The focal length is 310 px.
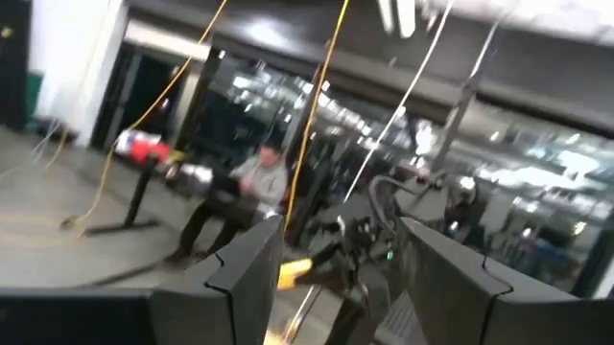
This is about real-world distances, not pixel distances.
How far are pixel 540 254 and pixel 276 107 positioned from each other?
319.6 cm

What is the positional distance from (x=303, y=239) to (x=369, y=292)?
0.979 metres

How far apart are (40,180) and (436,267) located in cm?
415.6

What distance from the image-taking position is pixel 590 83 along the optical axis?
269.1 centimetres

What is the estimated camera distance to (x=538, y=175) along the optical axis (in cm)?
305.0

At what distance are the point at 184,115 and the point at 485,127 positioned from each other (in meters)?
3.499

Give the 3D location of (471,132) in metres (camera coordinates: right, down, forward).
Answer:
(1.655, -0.440, 3.163)

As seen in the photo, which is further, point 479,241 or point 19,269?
point 479,241

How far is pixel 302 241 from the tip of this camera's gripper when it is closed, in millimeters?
1282

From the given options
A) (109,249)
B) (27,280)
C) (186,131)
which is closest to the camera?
(27,280)

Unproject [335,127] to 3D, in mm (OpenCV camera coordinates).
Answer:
(285, -536, 3493)

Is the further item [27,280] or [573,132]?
[573,132]

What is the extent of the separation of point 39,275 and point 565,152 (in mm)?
4385

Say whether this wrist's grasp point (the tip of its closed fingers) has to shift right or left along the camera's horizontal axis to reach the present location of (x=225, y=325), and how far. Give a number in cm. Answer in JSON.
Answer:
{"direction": "left", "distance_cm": 2.5}

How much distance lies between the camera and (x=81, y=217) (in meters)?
2.827

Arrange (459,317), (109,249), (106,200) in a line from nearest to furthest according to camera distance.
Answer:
(459,317) → (109,249) → (106,200)

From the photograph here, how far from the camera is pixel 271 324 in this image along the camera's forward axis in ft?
7.883

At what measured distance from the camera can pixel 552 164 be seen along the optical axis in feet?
9.844

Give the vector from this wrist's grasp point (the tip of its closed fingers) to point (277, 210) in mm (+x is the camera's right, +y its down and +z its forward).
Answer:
(-283, 276, 2533)

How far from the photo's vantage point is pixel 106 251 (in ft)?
8.179

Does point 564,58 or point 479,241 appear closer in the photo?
point 564,58

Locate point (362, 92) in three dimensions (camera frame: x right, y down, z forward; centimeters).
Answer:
(55.6, -88.7, 330.5)

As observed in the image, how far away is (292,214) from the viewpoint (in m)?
2.692

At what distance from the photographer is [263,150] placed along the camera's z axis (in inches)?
115.83

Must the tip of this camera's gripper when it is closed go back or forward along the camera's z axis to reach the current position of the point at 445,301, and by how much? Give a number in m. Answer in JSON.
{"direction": "back", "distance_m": 0.035}

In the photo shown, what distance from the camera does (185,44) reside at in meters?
3.856

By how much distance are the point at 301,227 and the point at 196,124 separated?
10.173ft
